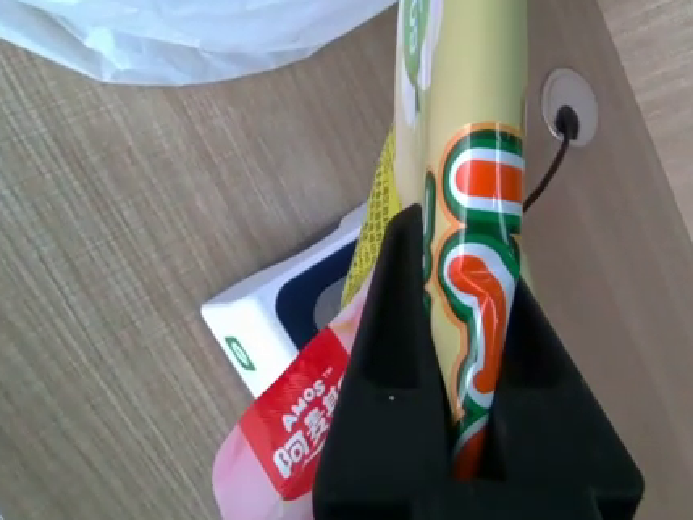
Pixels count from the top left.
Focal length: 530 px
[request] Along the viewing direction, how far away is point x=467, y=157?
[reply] Approximately 7.1 centimeters.
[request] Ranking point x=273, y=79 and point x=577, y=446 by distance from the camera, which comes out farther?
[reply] Point x=273, y=79 is more distant.
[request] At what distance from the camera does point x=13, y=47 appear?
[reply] It's 21.0 centimeters away.
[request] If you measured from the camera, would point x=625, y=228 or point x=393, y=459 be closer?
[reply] Closer: point x=393, y=459
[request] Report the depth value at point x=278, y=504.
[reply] 11.0 centimeters from the camera.
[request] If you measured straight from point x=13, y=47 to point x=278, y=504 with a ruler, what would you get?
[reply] Best guess: 19.9 centimeters.
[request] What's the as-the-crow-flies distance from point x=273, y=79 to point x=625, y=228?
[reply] They're about 25.7 centimeters apart.
